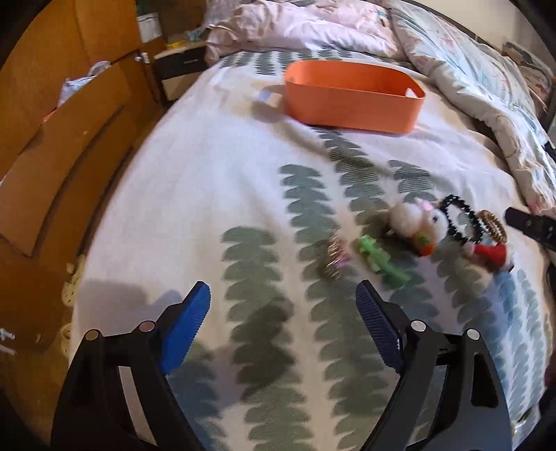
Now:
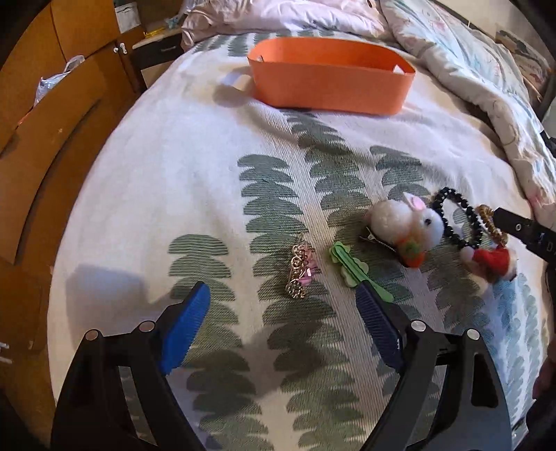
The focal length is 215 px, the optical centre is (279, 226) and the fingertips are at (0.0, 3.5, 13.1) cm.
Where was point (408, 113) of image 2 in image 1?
[420, 132]
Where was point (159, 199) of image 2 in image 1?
[209, 197]
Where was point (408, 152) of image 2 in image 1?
[419, 166]
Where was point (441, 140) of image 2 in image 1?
[448, 156]
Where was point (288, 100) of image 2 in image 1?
[318, 118]
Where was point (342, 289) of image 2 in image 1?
[368, 273]
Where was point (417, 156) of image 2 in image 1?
[427, 169]
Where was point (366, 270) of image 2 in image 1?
[387, 258]
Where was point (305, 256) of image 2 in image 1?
[339, 246]
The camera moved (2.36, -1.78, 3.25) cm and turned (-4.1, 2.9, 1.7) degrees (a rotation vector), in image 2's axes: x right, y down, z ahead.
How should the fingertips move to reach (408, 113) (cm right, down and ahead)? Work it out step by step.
Same point in image 1: (420, 132)
Lens distortion: too large to triangulate
Depth by eye ≈ 22.0 cm
Right of the camera ≈ 17.3 cm
Down from the camera ≈ -15.1 cm
From the fingertips = (right, down, depth) - fingertips = (17.3, -15.1, 22.0) - (0.0, 3.5, 13.1) = (17.3, -18.6, 8.9) cm
Between the fingers? no
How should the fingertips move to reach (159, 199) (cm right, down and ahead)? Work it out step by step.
Same point in image 1: (209, 197)
Lens distortion: too large to triangulate
Depth by eye ≈ 16.2 cm
Right of the camera ≈ -10.2 cm
Down from the camera ≈ -2.3 cm
From the fingertips = (right, down, depth) - fingertips = (-10.2, -2.3, 16.2) - (0.0, 3.5, 13.1) = (-10.2, -5.8, 3.1) cm
Between the fingers? no
